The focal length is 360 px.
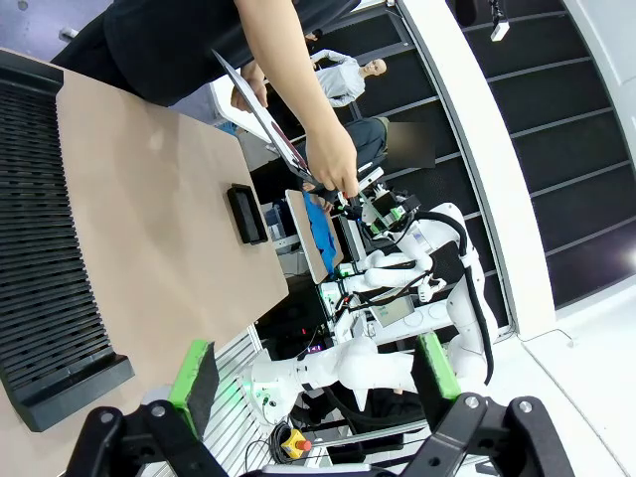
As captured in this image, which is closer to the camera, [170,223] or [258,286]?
[170,223]

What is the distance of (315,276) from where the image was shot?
2.141m

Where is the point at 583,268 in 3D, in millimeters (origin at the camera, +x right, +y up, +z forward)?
(3880, -362, 4233)

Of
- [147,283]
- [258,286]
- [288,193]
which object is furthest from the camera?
[288,193]

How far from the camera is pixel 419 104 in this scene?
4.573 meters

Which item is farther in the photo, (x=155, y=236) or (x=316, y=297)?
(x=316, y=297)

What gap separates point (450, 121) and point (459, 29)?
1.350 meters

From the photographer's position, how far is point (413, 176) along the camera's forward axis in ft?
15.664

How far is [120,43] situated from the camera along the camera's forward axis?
23.77 inches

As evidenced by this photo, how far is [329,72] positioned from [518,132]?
289.1 cm

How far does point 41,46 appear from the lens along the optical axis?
120.7 cm

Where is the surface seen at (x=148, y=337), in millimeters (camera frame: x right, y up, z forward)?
(-278, -154, 535)

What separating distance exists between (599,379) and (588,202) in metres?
2.618

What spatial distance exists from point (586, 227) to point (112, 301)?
219.03 inches

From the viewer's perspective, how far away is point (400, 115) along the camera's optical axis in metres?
4.672

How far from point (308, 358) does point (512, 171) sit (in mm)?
4215

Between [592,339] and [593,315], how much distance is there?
26.74 inches

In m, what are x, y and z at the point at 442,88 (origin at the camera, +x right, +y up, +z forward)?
(1.684, 2.085, 4.343)

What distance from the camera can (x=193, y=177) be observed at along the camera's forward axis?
84.9 cm

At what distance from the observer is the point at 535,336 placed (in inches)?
169.42

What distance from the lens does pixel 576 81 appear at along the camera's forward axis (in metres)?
3.837

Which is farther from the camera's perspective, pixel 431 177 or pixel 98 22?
pixel 431 177

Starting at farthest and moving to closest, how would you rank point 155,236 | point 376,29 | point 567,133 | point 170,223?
point 376,29
point 567,133
point 170,223
point 155,236
